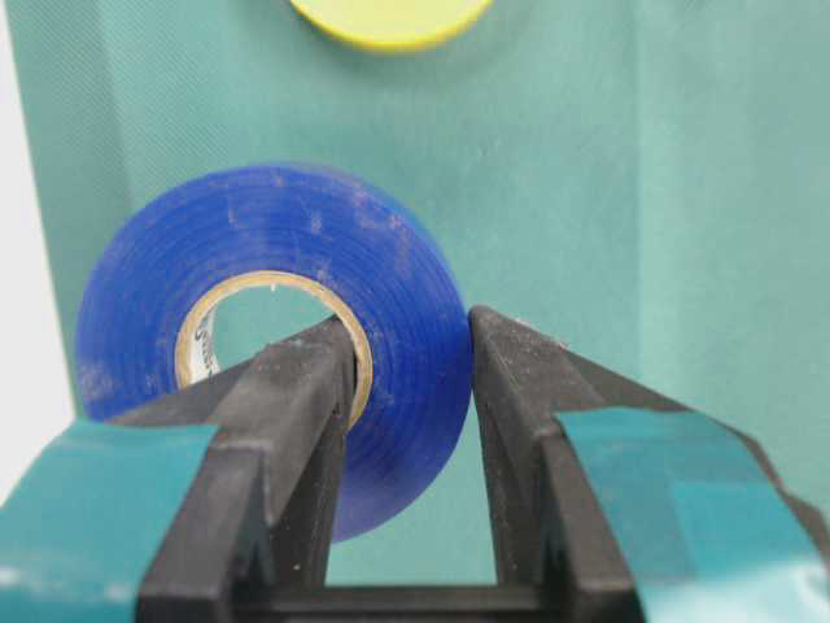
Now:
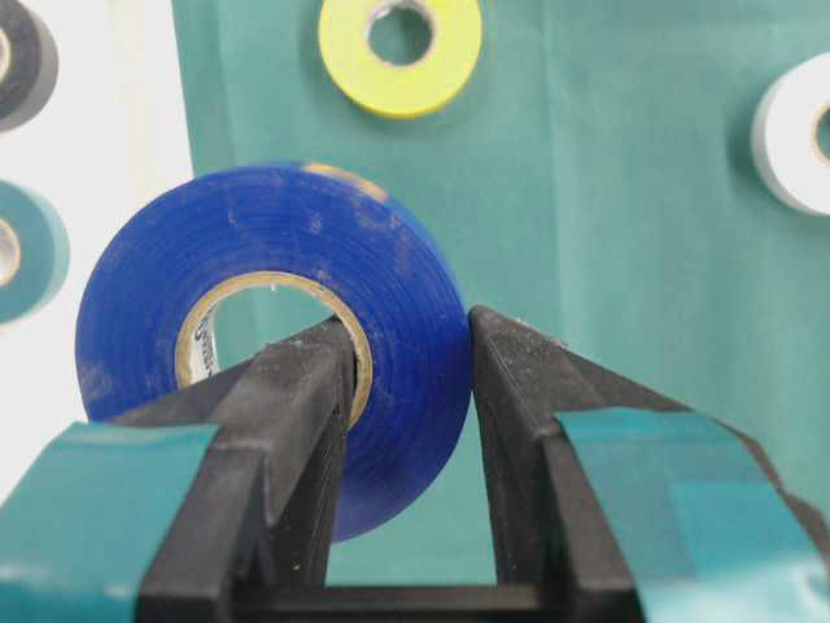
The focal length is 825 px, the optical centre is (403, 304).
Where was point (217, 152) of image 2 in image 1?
[94, 107]
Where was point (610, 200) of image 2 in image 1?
[725, 190]
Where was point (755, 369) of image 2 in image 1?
out of view
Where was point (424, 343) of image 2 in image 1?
moved
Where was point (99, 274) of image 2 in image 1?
moved
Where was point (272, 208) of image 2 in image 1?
moved
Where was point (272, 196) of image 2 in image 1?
moved
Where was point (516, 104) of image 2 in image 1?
[580, 32]
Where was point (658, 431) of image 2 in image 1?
on the gripper
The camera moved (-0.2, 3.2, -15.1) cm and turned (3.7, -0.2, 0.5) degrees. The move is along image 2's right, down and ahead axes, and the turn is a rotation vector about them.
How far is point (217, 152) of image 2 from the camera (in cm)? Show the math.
Match in image 1: (94, 107)
Lens distortion: small
Without the rotation = (94, 107) rotated by (-3.7, 0.2, -0.5) degrees = (100, 165)
Shift in x = 100 − 217 = -117 px
Pixels from centre = 100 − 403 = -303 px
Depth = (focal length × move right − pixels from centre × move ahead) ÷ shift = (825 × (-0.2) − (-303) × (-15.1)) ÷ (-117) = (-165 − 4575.3) ÷ (-117) = -4740.3 ÷ (-117) = 40.5 cm
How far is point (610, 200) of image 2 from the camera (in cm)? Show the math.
Match in image 1: (725, 190)
Lens distortion: small
Without the rotation = (725, 190) rotated by (-3.7, 0.2, -0.5) degrees = (725, 241)
Shift in x = 725 − 610 = 115 px
Pixels from centre = 725 − 403 = 322 px
Depth = (focal length × move right − pixels from centre × move ahead) ÷ shift = (825 × (-0.2) − 322 × (-15.1)) ÷ 115 = (-165 − (-4862.2)) ÷ 115 = 4697.2 ÷ 115 = 40.8 cm
